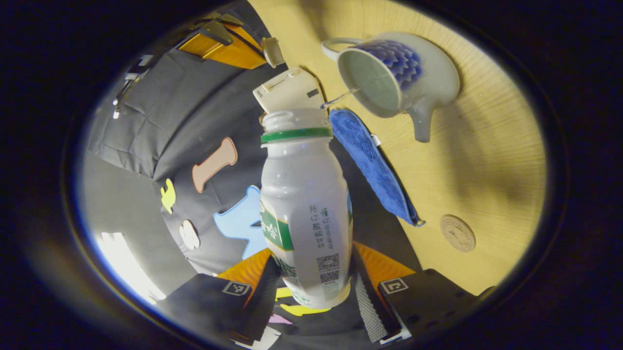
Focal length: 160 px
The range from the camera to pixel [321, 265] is 8 cm.
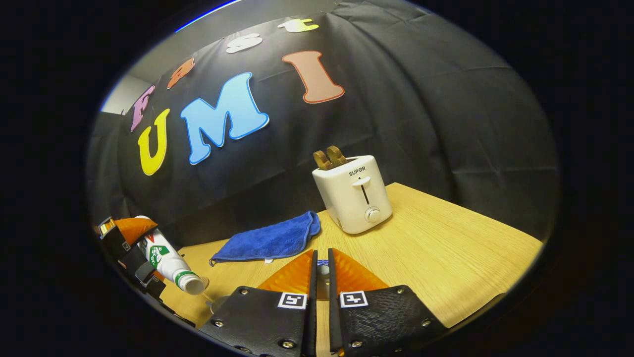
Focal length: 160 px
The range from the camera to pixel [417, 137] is 47 cm.
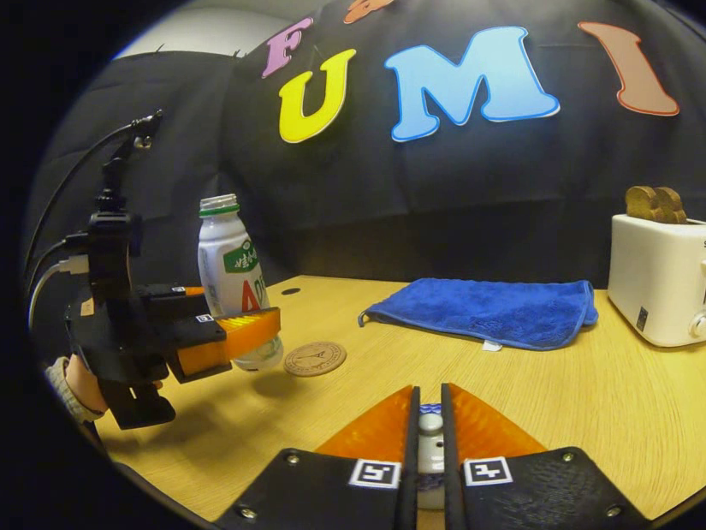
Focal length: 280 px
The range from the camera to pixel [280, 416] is 24 cm.
